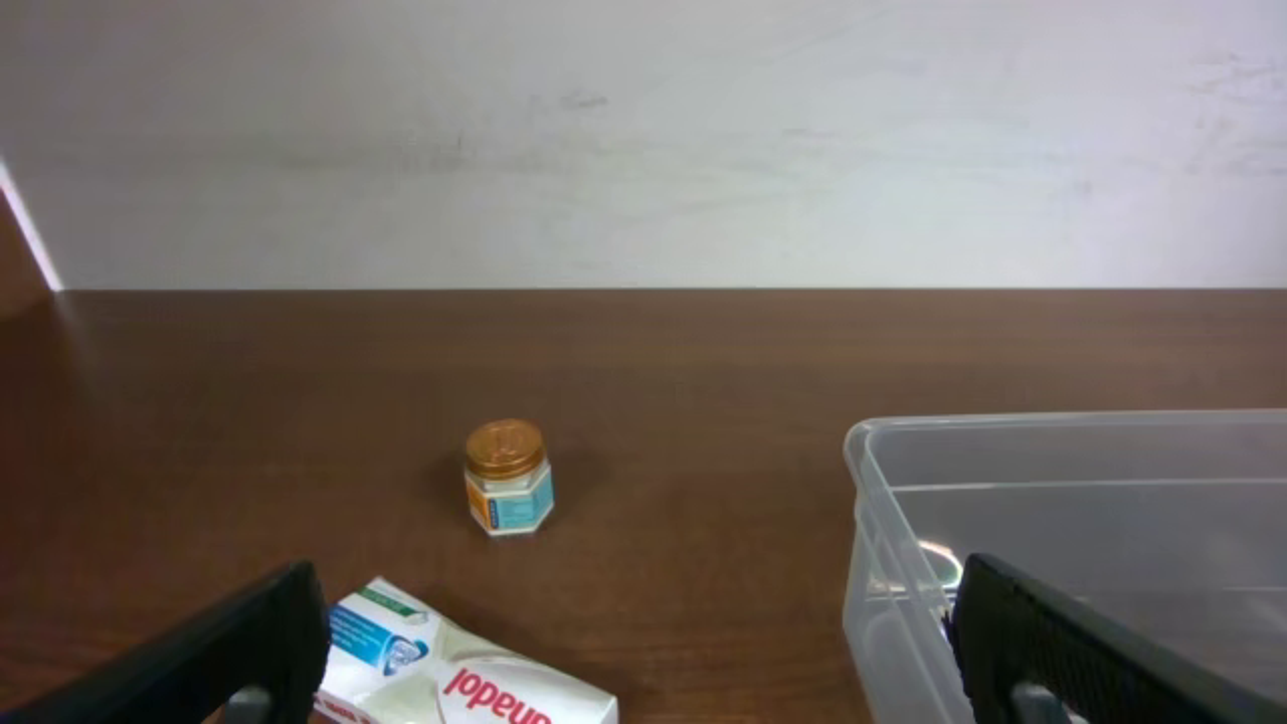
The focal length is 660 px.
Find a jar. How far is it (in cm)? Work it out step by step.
Position in the image: (507, 465)
Opposite edges: (508, 421), (508, 533)
Apparent size = 533 - 421 = 112 px
Actual size ≈ 5.8 cm
Depth = focal length * actual size / apparent size = 660 * 5.8 / 112 = 34.2 cm
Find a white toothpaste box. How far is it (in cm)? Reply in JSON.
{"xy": [417, 672], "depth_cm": 23.9}
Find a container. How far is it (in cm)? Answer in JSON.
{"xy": [1129, 501], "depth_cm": 28.9}
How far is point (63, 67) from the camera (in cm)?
53.6
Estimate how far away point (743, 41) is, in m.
0.529
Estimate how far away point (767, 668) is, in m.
0.278
